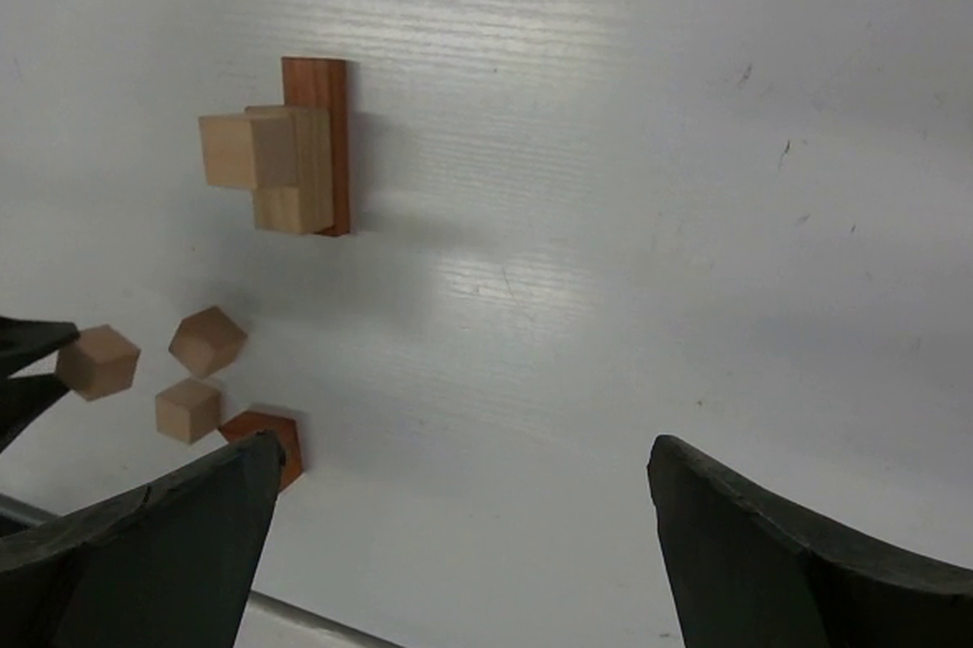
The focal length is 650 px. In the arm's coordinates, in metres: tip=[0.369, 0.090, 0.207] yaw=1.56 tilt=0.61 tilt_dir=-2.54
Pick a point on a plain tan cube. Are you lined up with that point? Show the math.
Plain tan cube: at (96, 366)
Spot straight below the gripper: (627, 263)
Gap right in the image ≈ -0.276 m
Gap up in the image ≈ -0.062 m
Image right, in the arm's axes = (cos(yaw), sin(yaw)) = (cos(1.56), sin(1.56)) = (0.011, 1.000)
Image up, in the arm's axes = (-sin(yaw), cos(yaw)) = (-1.000, 0.011)
Move = gap right × image right + gap up × image up = -0.276 × (0.011, 1.000) + (-0.062) × (-1.000, 0.011) = (0.059, -0.277) m
Target = tip + move = (0.369, 0.090) + (0.059, -0.277) = (0.428, -0.187) m
Distance to move = √(0.059² + (-0.277)²) = 0.283 m
Lined up (within 0.02 m)? 0.283 ≥ 0.02, so no
